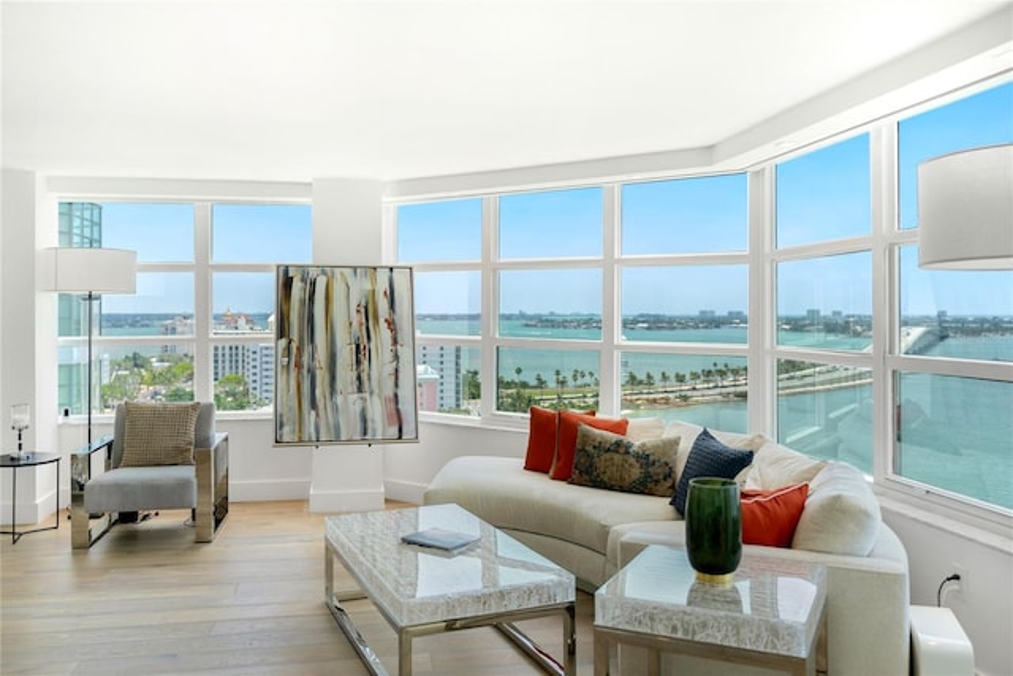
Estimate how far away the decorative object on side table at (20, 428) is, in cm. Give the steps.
Edge pixels: (20, 404), (20, 459)
Real size ≈ 36.5 cm
Size in the image = 459 − 404 = 55 px
Focal length ≈ 720 px
Depth = focal length × real size / size in the image = 720 × 36.5 / 55 = 477.8 cm
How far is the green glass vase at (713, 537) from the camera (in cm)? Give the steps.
Edge pixels: (715, 477), (715, 584)
Real size ≈ 33.7 cm
Size in the image = 584 − 477 = 107 px
Depth = focal length × real size / size in the image = 720 × 33.7 / 107 = 226.8 cm
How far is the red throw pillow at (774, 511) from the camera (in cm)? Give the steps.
Edge pixels: (740, 508), (805, 508)
Real size ≈ 23.4 cm
Size in the image = 805 − 740 = 65 px
Depth = focal length × real size / size in the image = 720 × 23.4 / 65 = 259.2 cm
